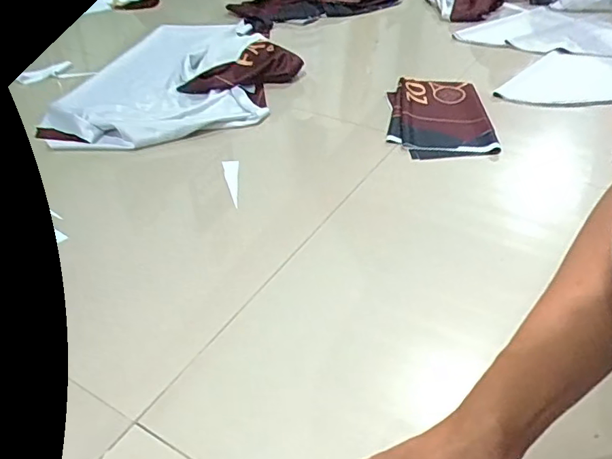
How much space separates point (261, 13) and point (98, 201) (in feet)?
1.974

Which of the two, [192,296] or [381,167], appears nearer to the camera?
[381,167]

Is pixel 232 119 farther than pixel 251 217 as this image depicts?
No

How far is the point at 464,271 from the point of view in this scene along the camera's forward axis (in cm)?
86.7

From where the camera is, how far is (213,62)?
96.6cm

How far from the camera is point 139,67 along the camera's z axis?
0.977m

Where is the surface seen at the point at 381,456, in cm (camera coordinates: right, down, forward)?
(5.3, 16.0, 36.9)

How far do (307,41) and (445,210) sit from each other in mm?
605

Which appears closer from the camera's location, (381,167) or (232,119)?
(381,167)

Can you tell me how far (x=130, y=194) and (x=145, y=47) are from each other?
34.9cm

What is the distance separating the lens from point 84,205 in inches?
33.44

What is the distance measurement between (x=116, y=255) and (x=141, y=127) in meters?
0.255

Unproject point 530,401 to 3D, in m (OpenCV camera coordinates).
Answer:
(0.145, 0.111, 0.338)

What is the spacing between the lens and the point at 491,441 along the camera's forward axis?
0.331 metres

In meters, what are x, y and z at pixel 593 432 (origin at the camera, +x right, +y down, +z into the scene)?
(0.250, 0.176, 0.456)

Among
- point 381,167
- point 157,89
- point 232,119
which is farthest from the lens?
point 157,89

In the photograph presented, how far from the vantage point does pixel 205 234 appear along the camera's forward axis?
0.977 meters

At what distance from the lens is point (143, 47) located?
1032 mm

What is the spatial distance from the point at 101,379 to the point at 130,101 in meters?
0.516

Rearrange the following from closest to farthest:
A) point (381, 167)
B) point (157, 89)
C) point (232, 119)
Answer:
point (381, 167) < point (232, 119) < point (157, 89)

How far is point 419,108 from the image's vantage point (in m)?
0.906

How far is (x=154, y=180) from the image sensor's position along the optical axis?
859 millimetres

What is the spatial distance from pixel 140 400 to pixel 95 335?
169 millimetres
